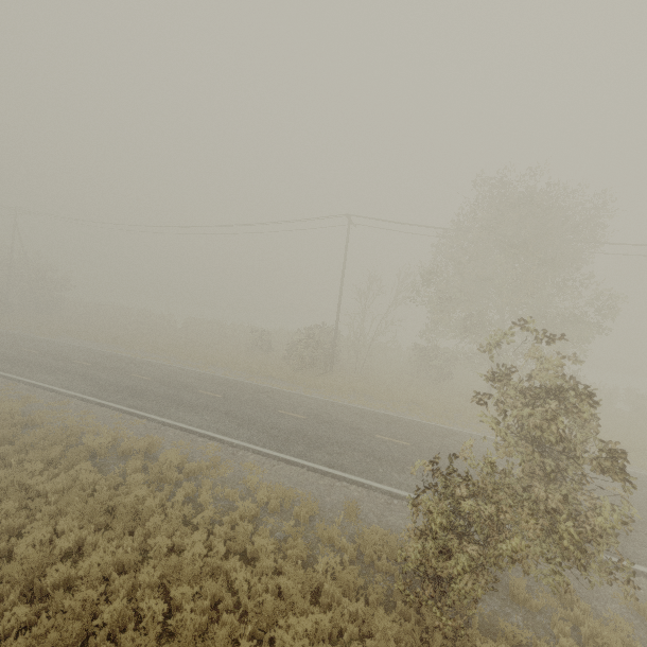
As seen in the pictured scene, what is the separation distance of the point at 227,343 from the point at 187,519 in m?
25.6

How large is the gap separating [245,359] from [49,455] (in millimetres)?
17467

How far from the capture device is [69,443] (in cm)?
1250

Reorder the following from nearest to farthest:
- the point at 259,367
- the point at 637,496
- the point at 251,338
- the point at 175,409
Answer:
the point at 637,496 → the point at 175,409 → the point at 259,367 → the point at 251,338

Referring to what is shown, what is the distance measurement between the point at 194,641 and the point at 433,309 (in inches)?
748

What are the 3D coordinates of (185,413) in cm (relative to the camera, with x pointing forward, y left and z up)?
(1580, 641, -419)

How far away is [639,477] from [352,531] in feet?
42.7

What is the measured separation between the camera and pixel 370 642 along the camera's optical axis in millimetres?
6470

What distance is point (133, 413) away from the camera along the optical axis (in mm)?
15466

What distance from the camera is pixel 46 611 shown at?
263 inches

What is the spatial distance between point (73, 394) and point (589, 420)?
815 inches

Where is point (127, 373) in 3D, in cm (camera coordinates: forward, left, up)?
(2055, 1178, -307)

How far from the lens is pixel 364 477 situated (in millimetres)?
11929

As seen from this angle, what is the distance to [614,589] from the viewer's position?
27.4 feet

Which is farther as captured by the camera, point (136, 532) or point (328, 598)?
point (136, 532)

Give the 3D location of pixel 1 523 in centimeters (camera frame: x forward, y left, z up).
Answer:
(839, 789, -492)

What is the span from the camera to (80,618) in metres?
6.42

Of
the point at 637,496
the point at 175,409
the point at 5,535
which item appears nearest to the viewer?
the point at 5,535

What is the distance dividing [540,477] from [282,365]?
21.2 meters

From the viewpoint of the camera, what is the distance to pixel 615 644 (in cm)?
651

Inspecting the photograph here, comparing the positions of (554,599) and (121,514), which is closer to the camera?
(554,599)

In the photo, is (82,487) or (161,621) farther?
(82,487)

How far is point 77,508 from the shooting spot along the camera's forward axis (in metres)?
8.85
